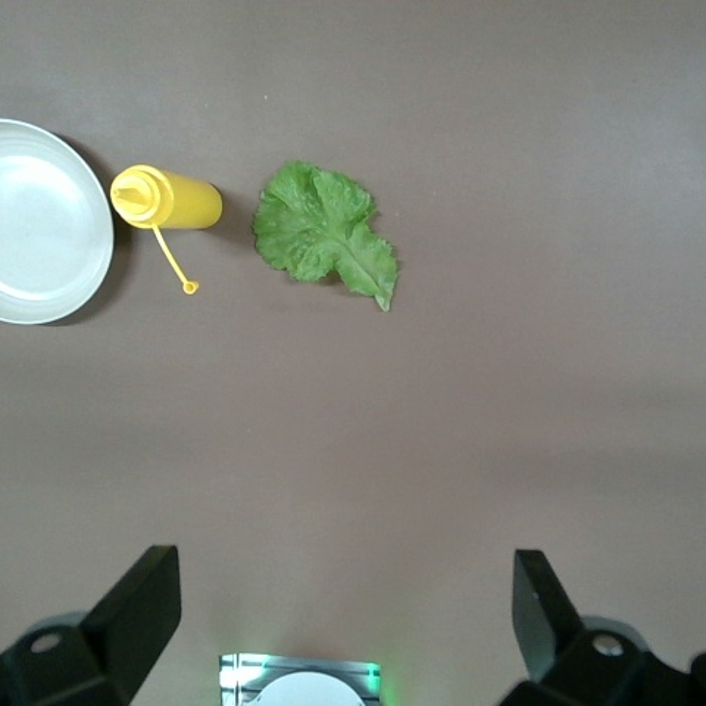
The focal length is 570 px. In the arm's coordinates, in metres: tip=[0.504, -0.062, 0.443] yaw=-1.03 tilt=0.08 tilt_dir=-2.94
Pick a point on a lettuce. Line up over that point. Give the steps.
Lettuce: at (312, 228)
Spot straight below the gripper: (385, 330)
Offset right in the image ≈ -0.071 m
Offset up in the image ≈ 0.105 m
Image right, in the arm's axes = (cos(yaw), sin(yaw)) = (cos(-1.03), sin(-1.03)) = (0.515, -0.857)
Image up, in the arm's axes = (-sin(yaw), cos(yaw)) = (0.857, 0.515)
Move = offset right × image right + offset up × image up = -0.071 × (0.515, -0.857) + 0.105 × (0.857, 0.515) = (0.053, 0.115) m
Goal = tip + move = (0.504, -0.062) + (0.053, 0.115) = (0.557, 0.053) m
Distance to move = √(0.053² + 0.115²) = 0.127 m
Already lined up (within 0.02 m)? 0.127 ≥ 0.02, so no
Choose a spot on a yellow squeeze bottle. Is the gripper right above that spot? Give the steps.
Yellow squeeze bottle: at (155, 199)
Spot straight below the gripper: (385, 330)
Offset right in the image ≈ -0.169 m
Offset up in the image ≈ 0.126 m
Image right, in the arm's axes = (cos(yaw), sin(yaw)) = (cos(-1.03), sin(-1.03)) = (0.515, -0.857)
Image up, in the arm's axes = (-sin(yaw), cos(yaw)) = (0.857, 0.515)
Move = offset right × image right + offset up × image up = -0.169 × (0.515, -0.857) + 0.126 × (0.857, 0.515) = (0.021, 0.210) m
Goal = tip + move = (0.504, -0.062) + (0.021, 0.210) = (0.525, 0.148) m
Distance to move = √(0.021² + 0.210²) = 0.211 m
Lined up (within 0.02 m)? 0.211 ≥ 0.02, so no
